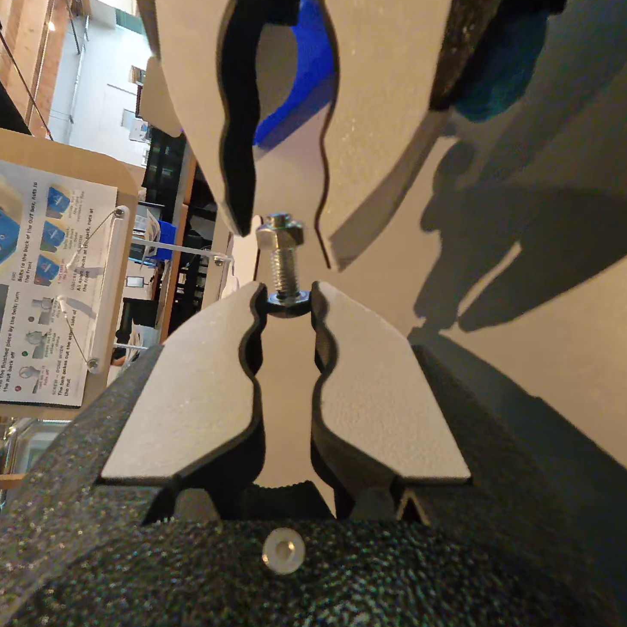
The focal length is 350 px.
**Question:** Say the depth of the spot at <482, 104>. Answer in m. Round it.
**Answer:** 0.09 meters

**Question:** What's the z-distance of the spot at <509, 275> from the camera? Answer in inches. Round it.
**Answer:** 5 inches

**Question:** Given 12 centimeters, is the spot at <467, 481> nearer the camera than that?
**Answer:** yep

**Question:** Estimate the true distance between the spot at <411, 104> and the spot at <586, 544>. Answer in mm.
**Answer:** 116 millimeters

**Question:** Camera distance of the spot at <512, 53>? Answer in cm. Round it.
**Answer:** 8 centimeters

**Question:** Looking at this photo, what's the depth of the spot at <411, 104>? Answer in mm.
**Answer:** 74 millimeters

